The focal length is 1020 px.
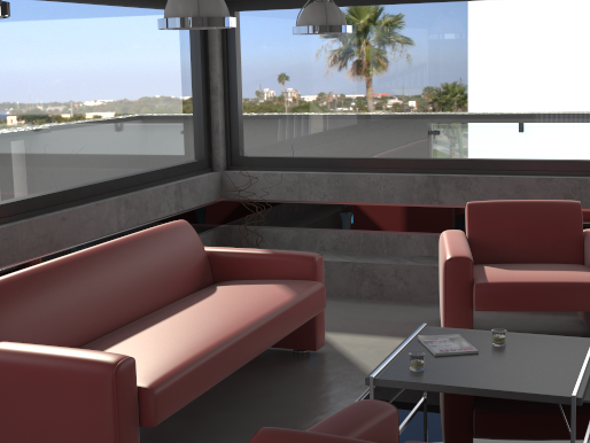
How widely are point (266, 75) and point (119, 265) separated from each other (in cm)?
343

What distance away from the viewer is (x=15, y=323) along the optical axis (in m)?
4.90

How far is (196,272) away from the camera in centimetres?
659

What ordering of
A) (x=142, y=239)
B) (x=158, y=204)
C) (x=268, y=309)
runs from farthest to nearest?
(x=158, y=204) → (x=142, y=239) → (x=268, y=309)

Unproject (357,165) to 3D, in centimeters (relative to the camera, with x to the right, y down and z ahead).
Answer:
(53, -47, 858)

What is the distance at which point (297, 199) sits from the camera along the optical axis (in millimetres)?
8686

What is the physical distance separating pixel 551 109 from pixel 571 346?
3184 millimetres

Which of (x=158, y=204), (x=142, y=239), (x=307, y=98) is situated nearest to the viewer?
(x=142, y=239)

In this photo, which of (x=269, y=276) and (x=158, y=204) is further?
(x=158, y=204)

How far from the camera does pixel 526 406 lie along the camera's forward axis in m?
5.59

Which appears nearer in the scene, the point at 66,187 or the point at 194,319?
the point at 194,319

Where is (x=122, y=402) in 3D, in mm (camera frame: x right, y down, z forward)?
(-737, 772, 4351)

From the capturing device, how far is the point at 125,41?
765 centimetres

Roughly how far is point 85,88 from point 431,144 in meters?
2.88

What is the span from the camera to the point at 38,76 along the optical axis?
21.8 ft

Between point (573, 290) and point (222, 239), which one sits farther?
point (222, 239)

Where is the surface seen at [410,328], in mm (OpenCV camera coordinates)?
(823, 765, 7254)

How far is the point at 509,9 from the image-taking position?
7977mm

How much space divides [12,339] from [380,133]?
14.4 feet

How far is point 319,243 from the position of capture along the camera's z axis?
8.68m

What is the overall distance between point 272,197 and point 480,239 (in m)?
2.24

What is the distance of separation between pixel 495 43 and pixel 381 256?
194 cm

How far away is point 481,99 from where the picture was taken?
26.8ft
